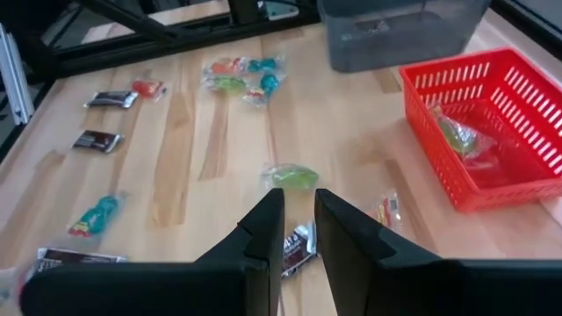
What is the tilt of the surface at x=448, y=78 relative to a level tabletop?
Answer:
Approx. 78 deg
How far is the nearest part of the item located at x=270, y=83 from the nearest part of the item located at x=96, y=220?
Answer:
Approx. 20.9 centimeters
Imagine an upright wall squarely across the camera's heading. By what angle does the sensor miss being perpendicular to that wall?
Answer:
Approx. 39 deg
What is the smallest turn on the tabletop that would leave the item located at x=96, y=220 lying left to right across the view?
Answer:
Approx. 68 deg
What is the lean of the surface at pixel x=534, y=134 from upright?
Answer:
Approx. 12 deg
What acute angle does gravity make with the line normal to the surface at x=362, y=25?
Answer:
Approx. 86 deg
